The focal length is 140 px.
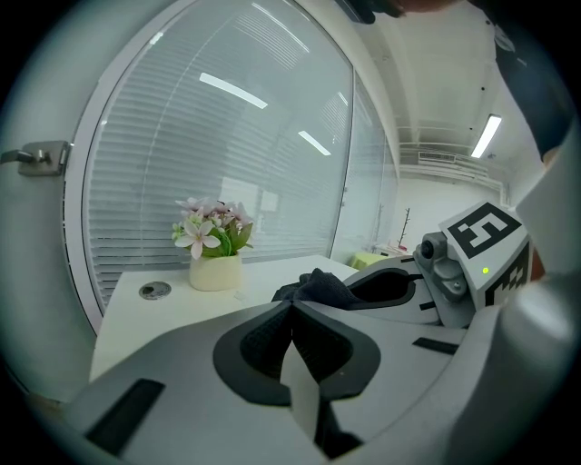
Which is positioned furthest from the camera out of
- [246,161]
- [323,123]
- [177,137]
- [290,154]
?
[323,123]

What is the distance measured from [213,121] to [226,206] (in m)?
0.266

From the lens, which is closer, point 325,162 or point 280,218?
point 280,218

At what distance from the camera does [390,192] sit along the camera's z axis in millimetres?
2130

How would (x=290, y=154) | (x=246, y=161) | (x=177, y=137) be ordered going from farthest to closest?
(x=290, y=154), (x=246, y=161), (x=177, y=137)

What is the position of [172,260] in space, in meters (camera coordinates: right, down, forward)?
(-0.321, 0.070, 0.302)

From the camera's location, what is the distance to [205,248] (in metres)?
0.234

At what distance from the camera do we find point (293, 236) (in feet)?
2.034

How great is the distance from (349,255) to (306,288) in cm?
114.1

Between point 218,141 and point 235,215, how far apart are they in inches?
9.29

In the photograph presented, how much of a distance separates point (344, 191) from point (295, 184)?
42.6 centimetres

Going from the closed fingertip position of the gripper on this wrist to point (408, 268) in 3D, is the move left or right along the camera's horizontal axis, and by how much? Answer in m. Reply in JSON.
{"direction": "right", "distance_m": 0.120}

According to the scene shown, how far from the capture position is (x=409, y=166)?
246.7 centimetres

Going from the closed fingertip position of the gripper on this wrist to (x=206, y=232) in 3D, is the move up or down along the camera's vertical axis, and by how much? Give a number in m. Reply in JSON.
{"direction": "up", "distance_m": 0.058}

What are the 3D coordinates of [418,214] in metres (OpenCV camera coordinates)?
(3.020, -0.471, 2.553)

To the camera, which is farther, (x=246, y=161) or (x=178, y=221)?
(x=246, y=161)

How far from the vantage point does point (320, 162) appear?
632mm

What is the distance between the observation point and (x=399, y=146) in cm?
239.6

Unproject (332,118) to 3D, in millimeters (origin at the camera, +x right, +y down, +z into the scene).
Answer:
(240, -662, 627)

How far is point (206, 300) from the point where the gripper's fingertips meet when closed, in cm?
22.3

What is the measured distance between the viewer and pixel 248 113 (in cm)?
34.8

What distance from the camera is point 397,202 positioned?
113.29 inches

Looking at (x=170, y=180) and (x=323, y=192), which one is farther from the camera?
(x=323, y=192)

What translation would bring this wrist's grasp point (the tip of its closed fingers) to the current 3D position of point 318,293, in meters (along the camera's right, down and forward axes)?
(0.018, 0.003, 0.013)

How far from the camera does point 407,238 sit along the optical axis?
2.704m

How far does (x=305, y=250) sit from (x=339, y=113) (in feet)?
2.825

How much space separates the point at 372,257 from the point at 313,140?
112.4 cm
